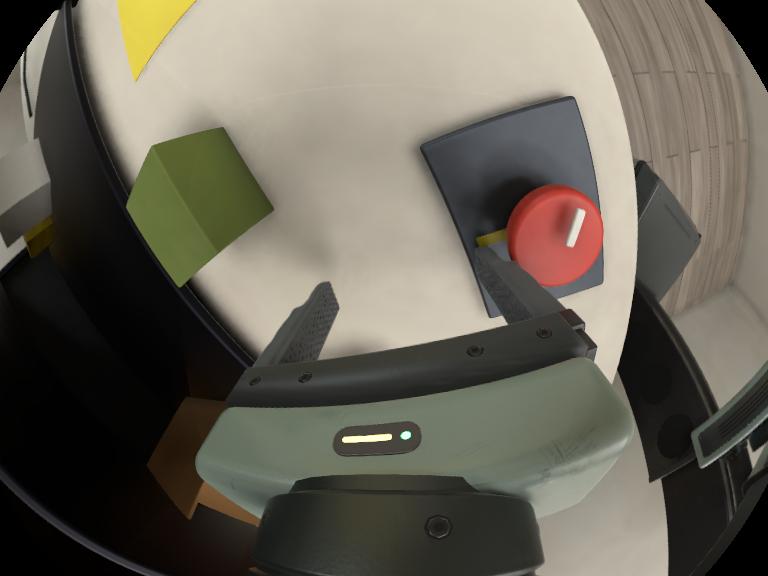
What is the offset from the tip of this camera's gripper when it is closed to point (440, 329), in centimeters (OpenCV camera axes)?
(4.0, 4.6, 5.7)

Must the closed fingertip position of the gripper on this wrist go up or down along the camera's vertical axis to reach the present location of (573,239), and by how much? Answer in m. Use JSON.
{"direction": "up", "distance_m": 0.019}

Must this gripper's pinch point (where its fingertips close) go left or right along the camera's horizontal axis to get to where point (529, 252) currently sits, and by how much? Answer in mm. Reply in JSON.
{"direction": "right", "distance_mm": 68}

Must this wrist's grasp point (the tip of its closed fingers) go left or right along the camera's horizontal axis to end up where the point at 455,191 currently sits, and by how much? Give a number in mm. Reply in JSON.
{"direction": "right", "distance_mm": 31}

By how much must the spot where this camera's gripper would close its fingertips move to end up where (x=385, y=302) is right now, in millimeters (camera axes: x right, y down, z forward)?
(-13, 19, 49)

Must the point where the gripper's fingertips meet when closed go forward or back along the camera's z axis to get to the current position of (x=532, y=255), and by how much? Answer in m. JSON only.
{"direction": "back", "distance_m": 0.054}

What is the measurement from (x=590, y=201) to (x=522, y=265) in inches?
2.21

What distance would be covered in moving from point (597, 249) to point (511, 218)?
6.0cm

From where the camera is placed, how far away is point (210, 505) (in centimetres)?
25.1

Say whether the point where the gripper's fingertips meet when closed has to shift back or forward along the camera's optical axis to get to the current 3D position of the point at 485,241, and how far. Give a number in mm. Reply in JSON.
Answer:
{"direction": "back", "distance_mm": 20}

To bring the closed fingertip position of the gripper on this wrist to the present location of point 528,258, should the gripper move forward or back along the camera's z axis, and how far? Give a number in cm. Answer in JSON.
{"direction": "back", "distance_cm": 5.3}

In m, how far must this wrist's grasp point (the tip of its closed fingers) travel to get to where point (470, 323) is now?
0.09

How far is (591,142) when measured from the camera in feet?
0.38

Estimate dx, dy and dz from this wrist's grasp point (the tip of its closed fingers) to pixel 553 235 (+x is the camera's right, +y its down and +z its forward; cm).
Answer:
(7.9, -2.3, -6.5)

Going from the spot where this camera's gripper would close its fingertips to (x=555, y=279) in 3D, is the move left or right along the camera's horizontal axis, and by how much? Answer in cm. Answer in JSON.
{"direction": "right", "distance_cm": 9.1}

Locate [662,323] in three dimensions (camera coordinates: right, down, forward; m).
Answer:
(0.772, 0.098, 0.415)

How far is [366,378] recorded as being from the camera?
0.221 feet

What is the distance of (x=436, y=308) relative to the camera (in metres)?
0.23

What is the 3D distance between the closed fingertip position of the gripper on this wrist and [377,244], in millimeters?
37

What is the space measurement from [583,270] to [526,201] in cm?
5.9
